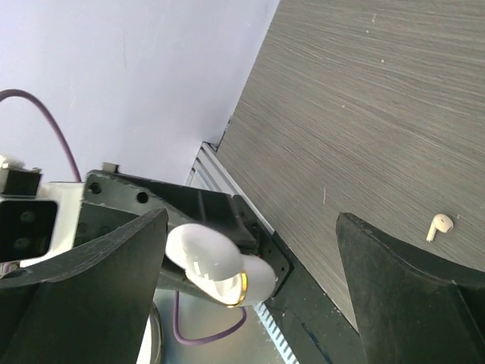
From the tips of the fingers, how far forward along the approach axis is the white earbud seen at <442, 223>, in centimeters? Looks like 7.7 cm.
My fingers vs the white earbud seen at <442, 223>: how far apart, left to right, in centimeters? Estimate: 18.0 cm right.
